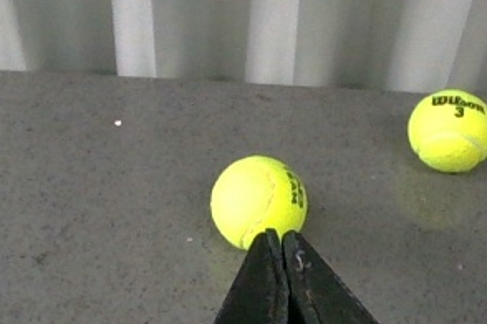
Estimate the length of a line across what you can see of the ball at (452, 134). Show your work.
Real size ≈ 6.8 cm
Edges: (452, 90), (452, 172)
Size in the image = 172 - 90 = 82 px
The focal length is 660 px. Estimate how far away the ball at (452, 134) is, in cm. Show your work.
Distance = focal length * real size / size in the image = 660 * 6.8 / 82 = 54.7 cm
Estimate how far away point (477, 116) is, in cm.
53.0
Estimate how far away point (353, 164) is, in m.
0.56
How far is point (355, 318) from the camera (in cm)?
7.8
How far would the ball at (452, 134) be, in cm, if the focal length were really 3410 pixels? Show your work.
Distance = focal length * real size / size in the image = 3410 * 6.8 / 82 = 282.8 cm
